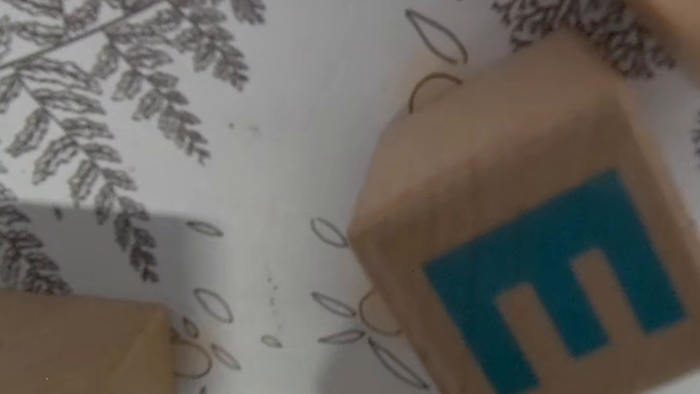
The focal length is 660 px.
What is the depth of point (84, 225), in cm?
10.0
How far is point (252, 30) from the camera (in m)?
0.088
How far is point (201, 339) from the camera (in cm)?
10.5
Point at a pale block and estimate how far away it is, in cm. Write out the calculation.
Position in the image: (522, 235)
Edge pixels: (396, 315), (671, 181)
Span in pixels = sqrt((671 - 396)^2 + (315 - 181)^2) = 306 px
Actual span ≈ 2.8 cm
Distance = focal length * actual span / span in pixels = 660 * 2.8 / 306 = 6.0 cm
